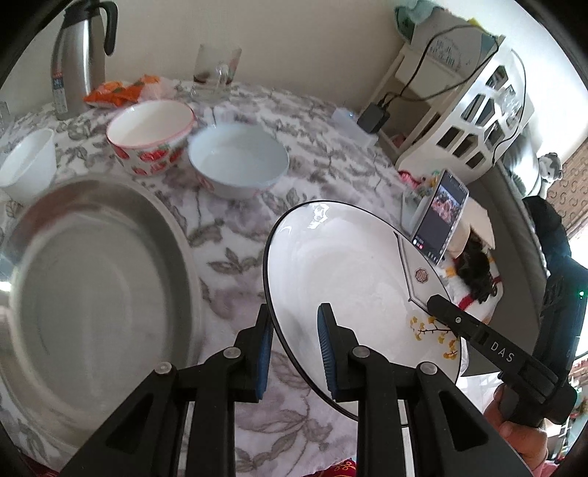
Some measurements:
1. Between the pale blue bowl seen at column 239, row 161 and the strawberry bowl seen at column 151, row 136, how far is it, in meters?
Around 0.141m, point to point.
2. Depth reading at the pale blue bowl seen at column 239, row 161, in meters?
It's about 0.255m away.
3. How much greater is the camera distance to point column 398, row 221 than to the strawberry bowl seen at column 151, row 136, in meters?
By about 0.117m.
